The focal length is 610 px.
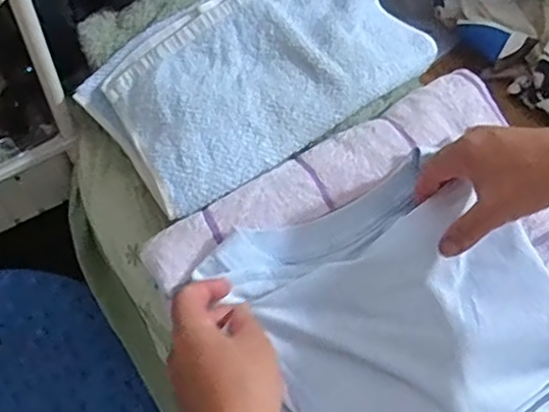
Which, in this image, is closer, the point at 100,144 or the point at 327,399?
the point at 327,399

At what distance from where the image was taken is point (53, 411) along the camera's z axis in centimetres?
82.6

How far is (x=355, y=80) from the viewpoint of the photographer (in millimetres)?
548

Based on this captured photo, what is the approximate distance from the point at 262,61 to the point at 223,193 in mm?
139

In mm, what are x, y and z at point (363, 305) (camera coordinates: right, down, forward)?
(66, 74, 457)

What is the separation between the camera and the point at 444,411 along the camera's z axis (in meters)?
0.45

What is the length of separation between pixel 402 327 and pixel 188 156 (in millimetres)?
218

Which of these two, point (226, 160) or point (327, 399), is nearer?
point (327, 399)

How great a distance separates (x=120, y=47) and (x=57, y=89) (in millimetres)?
70

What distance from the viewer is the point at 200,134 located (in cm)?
51.6

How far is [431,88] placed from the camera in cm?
56.5

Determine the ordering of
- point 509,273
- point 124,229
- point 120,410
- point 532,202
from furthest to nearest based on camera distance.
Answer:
point 120,410 → point 124,229 → point 509,273 → point 532,202

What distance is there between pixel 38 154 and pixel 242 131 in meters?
0.23

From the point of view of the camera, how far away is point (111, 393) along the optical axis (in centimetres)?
84.6

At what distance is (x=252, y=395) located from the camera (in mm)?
361

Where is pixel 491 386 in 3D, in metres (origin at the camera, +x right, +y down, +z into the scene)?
(0.163, 0.135, 0.462)

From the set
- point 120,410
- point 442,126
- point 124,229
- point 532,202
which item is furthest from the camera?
point 120,410

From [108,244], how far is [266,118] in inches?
8.37

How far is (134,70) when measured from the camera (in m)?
0.56

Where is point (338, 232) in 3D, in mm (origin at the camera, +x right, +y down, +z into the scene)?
(53, 22, 500)

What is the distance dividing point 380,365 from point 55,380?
52.6 centimetres

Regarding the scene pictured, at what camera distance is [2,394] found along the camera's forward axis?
2.559ft

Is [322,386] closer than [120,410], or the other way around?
[322,386]
